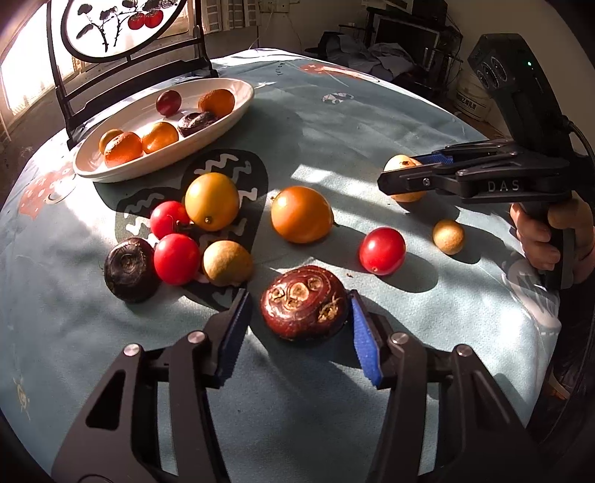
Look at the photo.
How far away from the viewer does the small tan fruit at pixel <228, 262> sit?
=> 0.118 metres
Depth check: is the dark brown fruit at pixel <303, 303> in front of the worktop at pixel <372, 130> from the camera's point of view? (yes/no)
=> Yes
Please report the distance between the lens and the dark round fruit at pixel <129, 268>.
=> 0.114 metres
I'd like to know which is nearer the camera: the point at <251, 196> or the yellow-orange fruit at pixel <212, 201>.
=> The yellow-orange fruit at pixel <212, 201>
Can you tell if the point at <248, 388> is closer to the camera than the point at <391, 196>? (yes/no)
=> Yes
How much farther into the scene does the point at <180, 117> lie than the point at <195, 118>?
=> 0.059 metres
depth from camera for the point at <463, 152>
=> 0.149 metres
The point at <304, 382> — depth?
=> 0.100 metres
